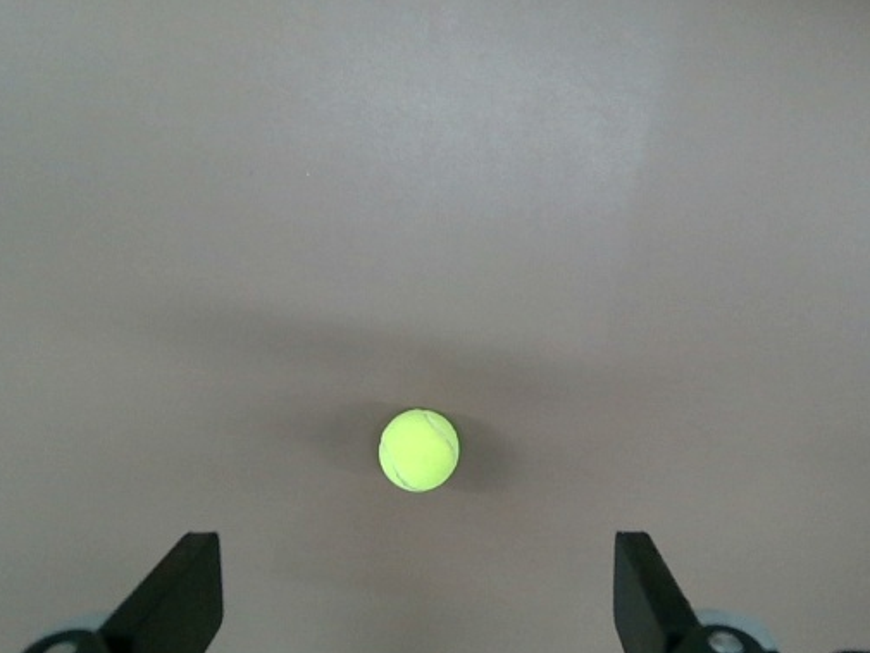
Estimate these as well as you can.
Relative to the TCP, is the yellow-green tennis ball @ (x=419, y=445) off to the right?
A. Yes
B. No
B
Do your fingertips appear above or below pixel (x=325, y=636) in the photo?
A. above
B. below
A
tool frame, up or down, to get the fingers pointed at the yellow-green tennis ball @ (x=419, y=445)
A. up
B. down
B
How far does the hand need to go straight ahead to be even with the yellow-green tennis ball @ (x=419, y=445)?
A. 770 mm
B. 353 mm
B
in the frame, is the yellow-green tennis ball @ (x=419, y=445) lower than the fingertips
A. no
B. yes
A
